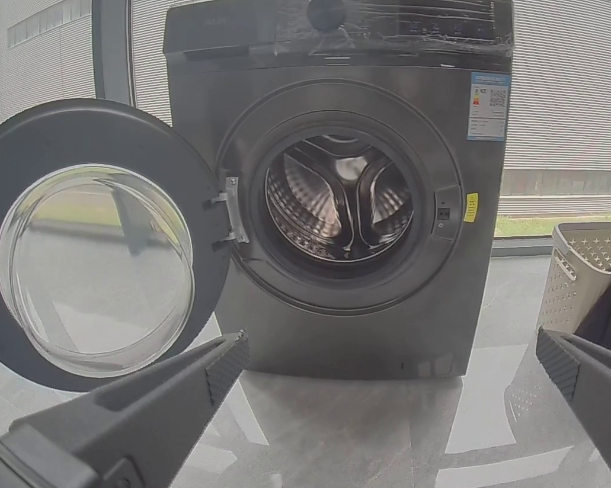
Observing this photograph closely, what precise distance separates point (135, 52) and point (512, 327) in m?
1.765

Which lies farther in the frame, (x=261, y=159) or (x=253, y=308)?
(x=253, y=308)

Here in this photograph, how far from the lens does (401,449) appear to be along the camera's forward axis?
0.587 metres

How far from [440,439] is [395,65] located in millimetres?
740

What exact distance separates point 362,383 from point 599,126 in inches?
50.84

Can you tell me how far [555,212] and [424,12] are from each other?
1.155 metres

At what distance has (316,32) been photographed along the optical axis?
38.8cm

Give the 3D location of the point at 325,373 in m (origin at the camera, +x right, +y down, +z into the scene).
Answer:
(0.039, 0.318, 0.752)

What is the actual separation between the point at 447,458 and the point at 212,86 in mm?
834

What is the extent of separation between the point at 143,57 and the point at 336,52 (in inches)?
45.15

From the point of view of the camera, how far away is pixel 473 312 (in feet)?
1.908

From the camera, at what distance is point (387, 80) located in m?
0.404

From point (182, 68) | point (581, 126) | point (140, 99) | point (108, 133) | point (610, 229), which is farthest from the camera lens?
point (140, 99)

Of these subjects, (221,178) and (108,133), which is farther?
(221,178)

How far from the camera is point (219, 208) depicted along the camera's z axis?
535 mm

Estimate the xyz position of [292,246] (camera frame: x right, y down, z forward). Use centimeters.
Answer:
(-2.8, 0.5, 67.0)

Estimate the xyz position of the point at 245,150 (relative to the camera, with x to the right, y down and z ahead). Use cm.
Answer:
(-10.9, -15.8, 52.4)

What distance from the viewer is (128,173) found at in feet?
1.391

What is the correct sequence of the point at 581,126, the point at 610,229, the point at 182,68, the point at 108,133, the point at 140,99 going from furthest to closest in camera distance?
the point at 140,99 > the point at 581,126 > the point at 610,229 > the point at 182,68 > the point at 108,133

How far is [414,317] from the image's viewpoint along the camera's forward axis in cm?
61.2

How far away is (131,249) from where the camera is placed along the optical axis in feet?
1.425

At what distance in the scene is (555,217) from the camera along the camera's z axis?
1.041 metres

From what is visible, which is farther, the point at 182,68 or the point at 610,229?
the point at 610,229
